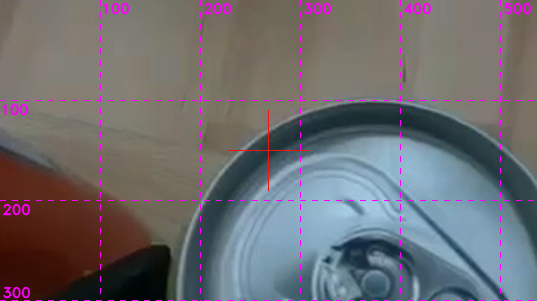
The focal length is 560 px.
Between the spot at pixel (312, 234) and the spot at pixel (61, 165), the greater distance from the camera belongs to the spot at pixel (61, 165).
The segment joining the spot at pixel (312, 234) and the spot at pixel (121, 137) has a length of 19.5cm.
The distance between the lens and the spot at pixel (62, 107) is 28.1cm.
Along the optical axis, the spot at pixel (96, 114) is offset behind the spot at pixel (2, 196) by 14.3cm.
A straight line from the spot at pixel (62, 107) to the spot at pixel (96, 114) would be 1.7cm long.
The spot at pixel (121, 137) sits 27.2cm from the camera.
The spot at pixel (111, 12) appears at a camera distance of 29.4cm.
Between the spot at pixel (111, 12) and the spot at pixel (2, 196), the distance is 18.0cm.
